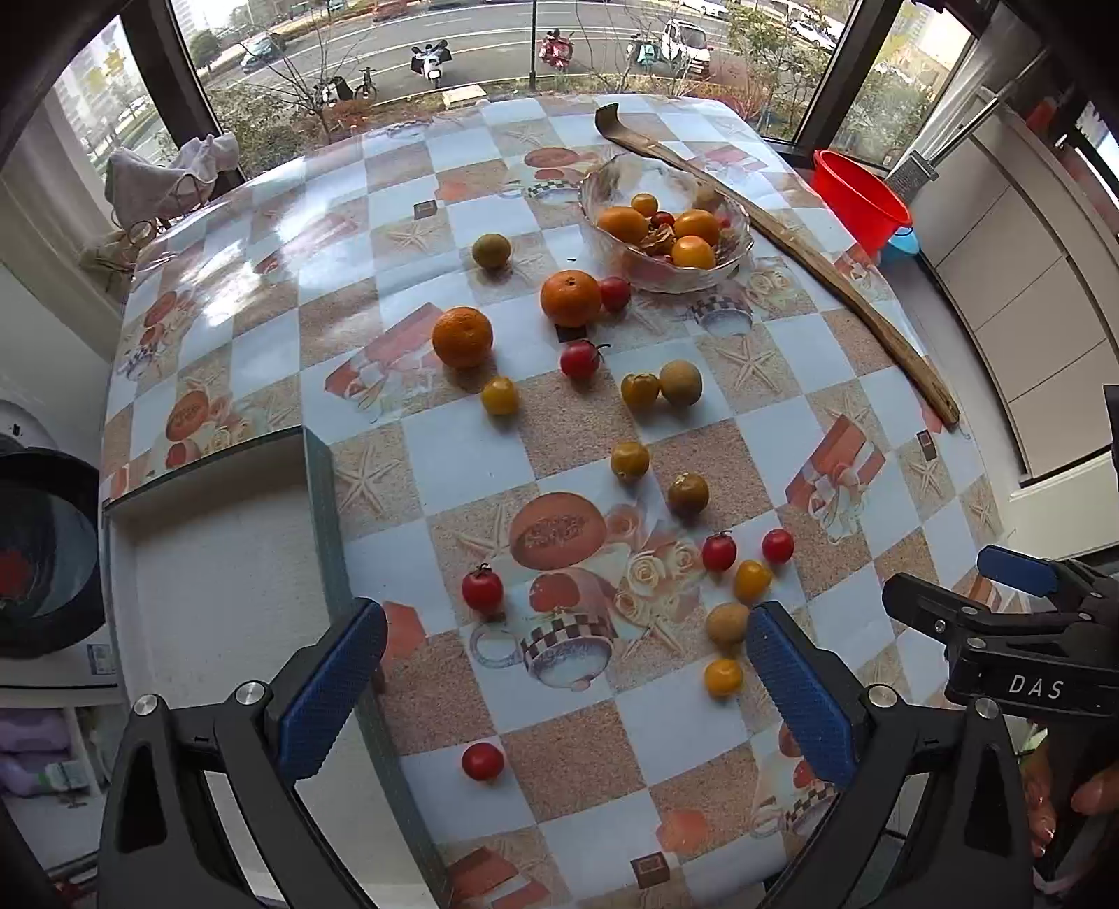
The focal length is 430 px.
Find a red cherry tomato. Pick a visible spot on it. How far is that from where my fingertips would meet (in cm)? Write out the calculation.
Where the fingertips would meet: pixel (562, 590), depth ~ 13.1 cm
Red cherry tomato: pixel (483, 591), depth ~ 21.1 cm
Ahead = object depth - fingertip depth = 21.1 - 13.1 = 8.0 cm
Right of the fingertips ~ -4.0 cm
Down from the fingertips ~ 2.3 cm
Total distance = sqrt(ahead**2 + right**2 + down**2) = sqrt(8.0**2 + (-4.0)**2 + 2.3**2) = 9.2 cm
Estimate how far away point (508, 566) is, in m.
0.230
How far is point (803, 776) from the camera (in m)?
0.197
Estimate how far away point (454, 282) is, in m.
0.276
